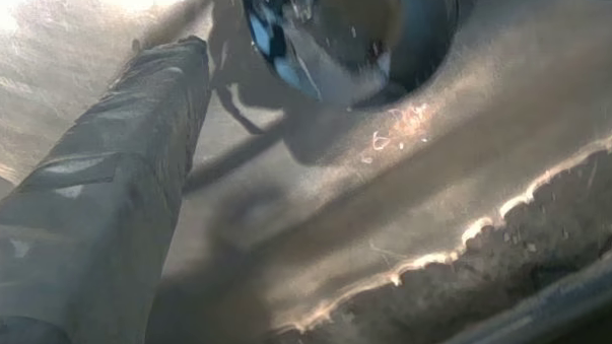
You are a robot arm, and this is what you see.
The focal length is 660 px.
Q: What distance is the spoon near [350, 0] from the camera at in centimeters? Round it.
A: 15
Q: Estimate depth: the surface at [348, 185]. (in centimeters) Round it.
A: 19
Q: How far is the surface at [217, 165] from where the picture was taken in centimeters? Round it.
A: 19
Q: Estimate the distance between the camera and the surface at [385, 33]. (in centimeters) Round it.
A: 15
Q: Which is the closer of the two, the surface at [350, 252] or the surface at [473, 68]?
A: surface at [473, 68]
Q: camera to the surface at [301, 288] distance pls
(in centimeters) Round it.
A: 21
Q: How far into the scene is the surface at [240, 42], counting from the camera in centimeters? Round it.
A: 17
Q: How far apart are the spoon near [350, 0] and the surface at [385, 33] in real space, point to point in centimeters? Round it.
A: 1
